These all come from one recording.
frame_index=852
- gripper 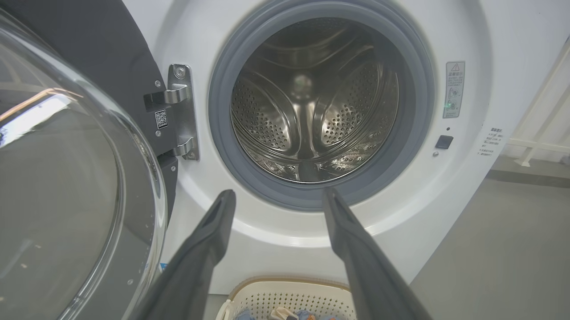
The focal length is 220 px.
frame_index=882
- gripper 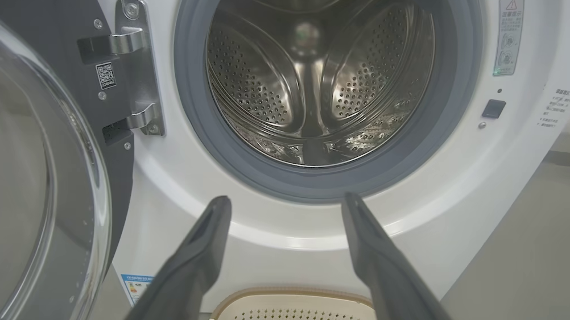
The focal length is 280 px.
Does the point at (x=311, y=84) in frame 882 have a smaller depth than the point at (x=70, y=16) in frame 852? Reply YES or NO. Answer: NO.
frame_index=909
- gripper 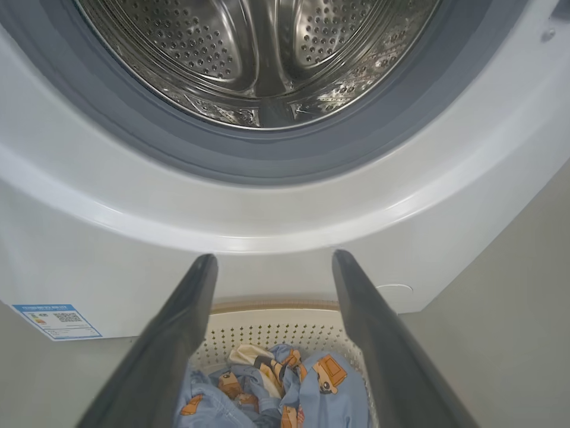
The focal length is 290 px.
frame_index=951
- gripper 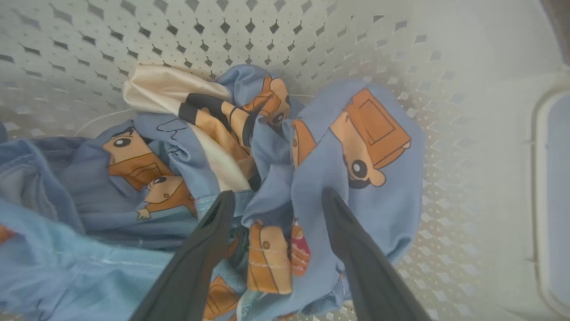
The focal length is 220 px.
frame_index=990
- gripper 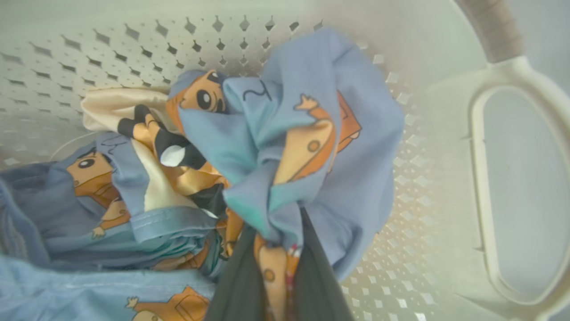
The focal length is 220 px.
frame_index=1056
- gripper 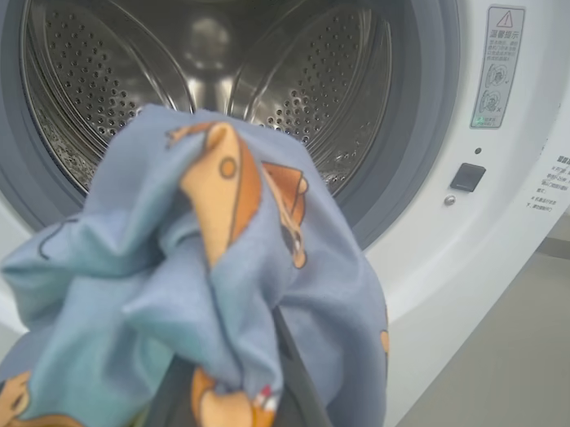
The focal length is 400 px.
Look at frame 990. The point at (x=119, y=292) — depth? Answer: 11.6 cm.
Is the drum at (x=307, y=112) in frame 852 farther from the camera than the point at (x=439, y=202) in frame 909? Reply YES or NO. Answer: YES.
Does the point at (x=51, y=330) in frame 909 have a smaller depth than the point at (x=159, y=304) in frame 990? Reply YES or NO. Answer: NO.
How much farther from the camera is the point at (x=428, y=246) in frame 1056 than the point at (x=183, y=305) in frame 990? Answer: 22.9 cm.
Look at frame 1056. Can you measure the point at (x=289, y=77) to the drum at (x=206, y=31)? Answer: 12.3 cm.
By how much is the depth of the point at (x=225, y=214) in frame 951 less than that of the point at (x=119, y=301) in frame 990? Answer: 3.0 cm.
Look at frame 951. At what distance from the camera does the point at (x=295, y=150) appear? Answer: 9.8 cm.
